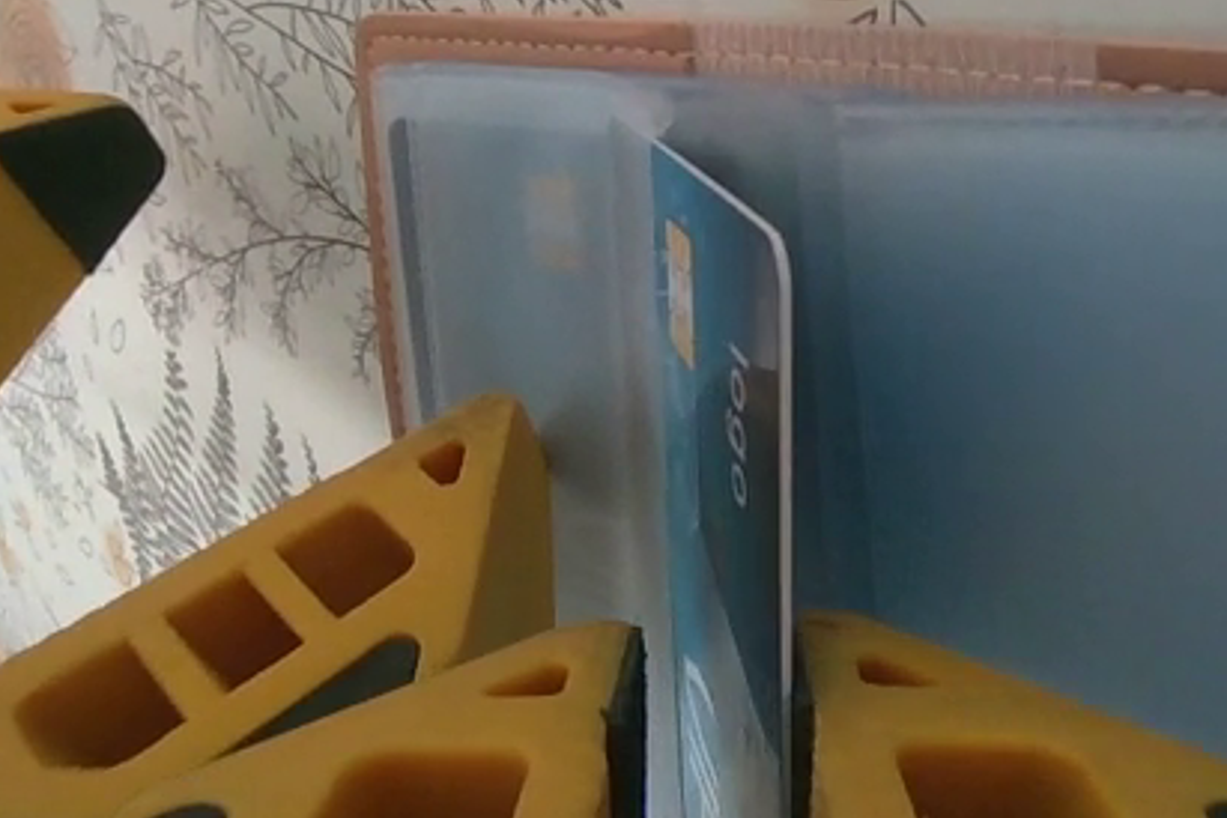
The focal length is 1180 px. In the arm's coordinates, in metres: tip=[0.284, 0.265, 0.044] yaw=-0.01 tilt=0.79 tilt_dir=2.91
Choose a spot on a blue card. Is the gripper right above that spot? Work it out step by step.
Blue card: pixel (723, 317)
Spot straight below the gripper: (878, 566)
Offset right in the image ~ -0.007 m
Offset up in the image ~ 0.027 m
Image right, in the arm's axes = (cos(yaw), sin(yaw)) = (cos(-0.01), sin(-0.01)) = (1.000, -0.010)
Image up, in the arm's axes = (-sin(yaw), cos(yaw)) = (0.010, 1.000)
Move = offset right * image right + offset up * image up = -0.007 * (1.000, -0.010) + 0.027 * (0.010, 1.000) = (-0.007, 0.027) m
Goal = tip + move = (0.284, 0.265) + (-0.007, 0.027) = (0.277, 0.292) m
Distance to move = sqrt((-0.007)**2 + 0.027**2) = 0.028 m
Lined up (within 0.02 m)? 0.028 >= 0.02, so no
